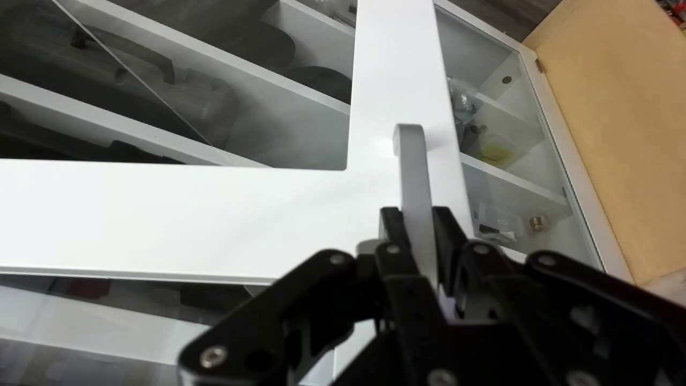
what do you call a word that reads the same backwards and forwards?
it's called a palindrome.
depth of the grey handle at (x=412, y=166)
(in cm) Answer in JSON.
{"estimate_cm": 18.3}
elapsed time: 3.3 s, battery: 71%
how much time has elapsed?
3.3 seconds have elapsed.
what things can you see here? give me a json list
["black gripper", "metal bar handle", "white framed glass door", "white shelves", "tan panel"]
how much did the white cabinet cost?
can't tell from the photo
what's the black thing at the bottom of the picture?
a robot gripper
